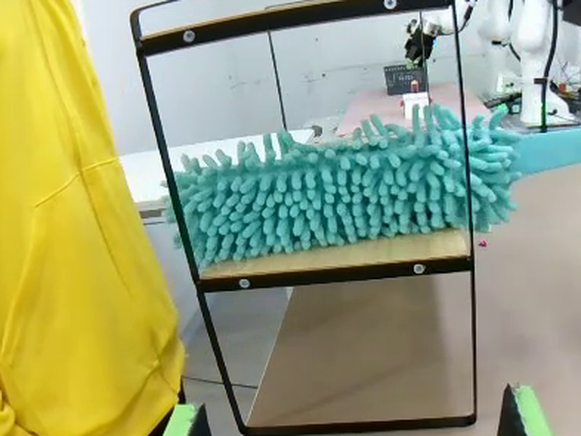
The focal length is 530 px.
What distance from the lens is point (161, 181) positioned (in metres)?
1.445

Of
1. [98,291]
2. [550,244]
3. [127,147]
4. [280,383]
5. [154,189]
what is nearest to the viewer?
[280,383]

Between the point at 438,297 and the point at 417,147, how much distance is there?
0.298 metres

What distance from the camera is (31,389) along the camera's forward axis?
1.659 ft

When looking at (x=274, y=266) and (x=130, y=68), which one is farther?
(x=130, y=68)

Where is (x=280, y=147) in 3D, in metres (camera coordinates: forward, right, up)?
(0.388, -0.008, 0.052)

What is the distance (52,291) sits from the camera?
20.96 inches

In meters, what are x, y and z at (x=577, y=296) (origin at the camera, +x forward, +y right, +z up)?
(0.546, 0.329, -0.085)

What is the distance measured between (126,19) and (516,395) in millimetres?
2325

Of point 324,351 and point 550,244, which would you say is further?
point 550,244

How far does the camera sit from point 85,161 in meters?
0.608

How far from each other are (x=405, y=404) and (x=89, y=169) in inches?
17.53

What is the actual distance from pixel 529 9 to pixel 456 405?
177.2 centimetres

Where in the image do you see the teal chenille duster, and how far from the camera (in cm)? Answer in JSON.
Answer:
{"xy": [342, 186], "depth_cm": 37.3}

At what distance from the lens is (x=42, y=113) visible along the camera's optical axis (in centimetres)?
52.8

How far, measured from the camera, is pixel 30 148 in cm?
51.4

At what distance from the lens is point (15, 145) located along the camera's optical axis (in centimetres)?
49.8

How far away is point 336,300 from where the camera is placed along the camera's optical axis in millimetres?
644
